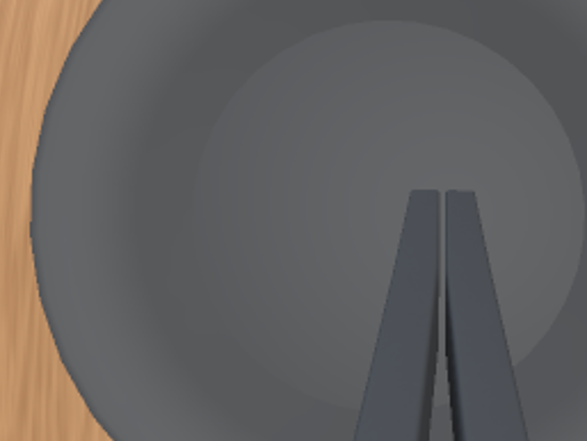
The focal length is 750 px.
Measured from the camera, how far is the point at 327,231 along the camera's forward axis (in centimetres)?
22.5

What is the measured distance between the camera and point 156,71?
0.713 ft

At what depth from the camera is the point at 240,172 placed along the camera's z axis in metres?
0.23

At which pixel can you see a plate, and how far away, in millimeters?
[304, 161], 225 millimeters

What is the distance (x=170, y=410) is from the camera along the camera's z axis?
219 millimetres
